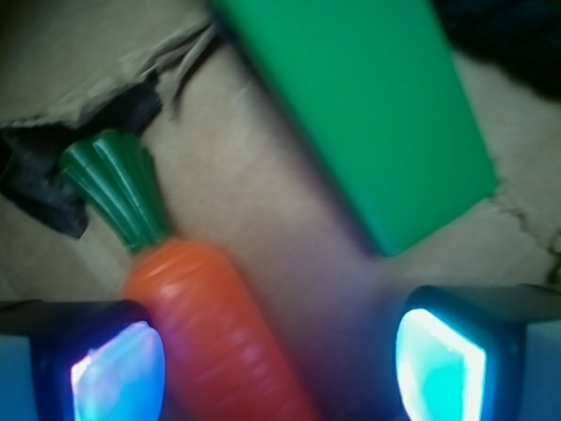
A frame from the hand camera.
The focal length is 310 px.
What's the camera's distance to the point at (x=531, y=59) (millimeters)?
Relative to the camera, the point at (x=531, y=59) sits at a depth of 66 mm.

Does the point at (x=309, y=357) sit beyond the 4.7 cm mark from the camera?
yes

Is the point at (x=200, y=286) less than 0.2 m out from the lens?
yes

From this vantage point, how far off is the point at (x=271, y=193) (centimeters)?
Seen from the camera, the point at (x=271, y=193) lies at a depth of 8 cm.

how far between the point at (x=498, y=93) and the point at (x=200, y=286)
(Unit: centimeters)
Measured in 3D, the distance from the point at (x=498, y=93) to the point at (x=200, y=286) is 8 cm.

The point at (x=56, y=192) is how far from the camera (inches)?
The camera sees the point at (x=56, y=192) at a depth of 3 in.

